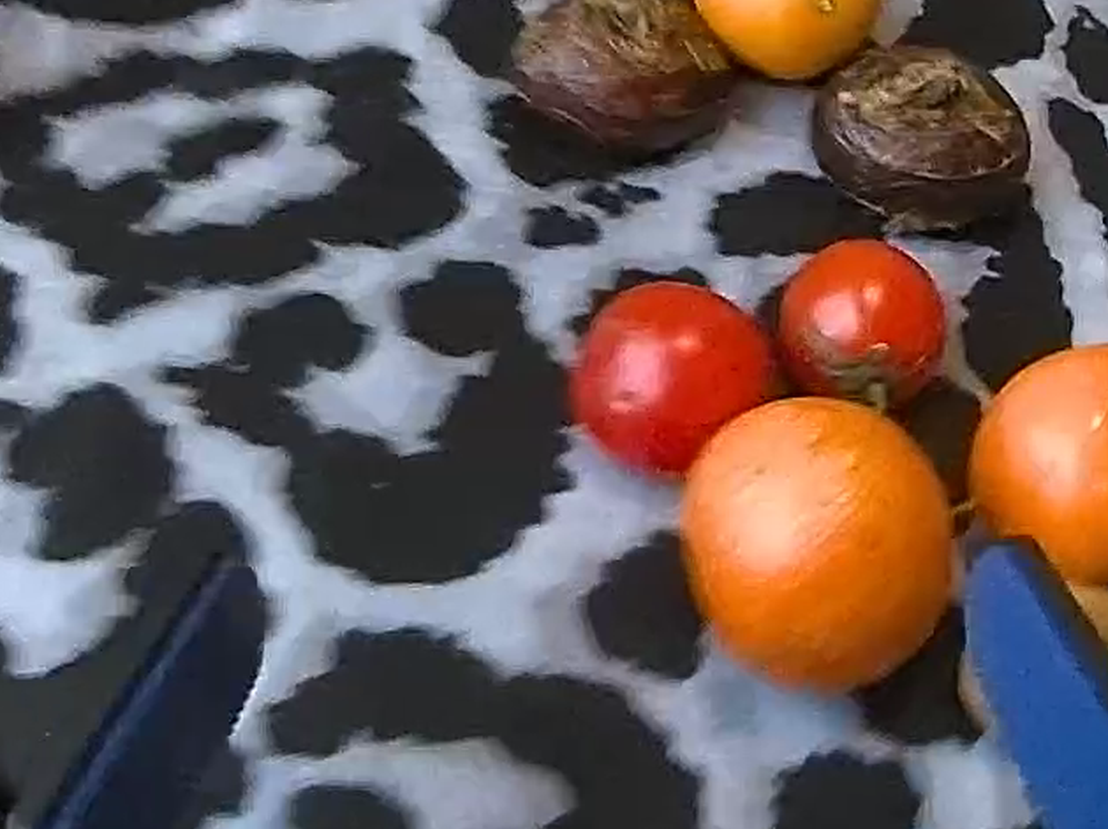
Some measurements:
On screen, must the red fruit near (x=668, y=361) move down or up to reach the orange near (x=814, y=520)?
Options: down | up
down
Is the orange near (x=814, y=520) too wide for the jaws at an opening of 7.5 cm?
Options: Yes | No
No
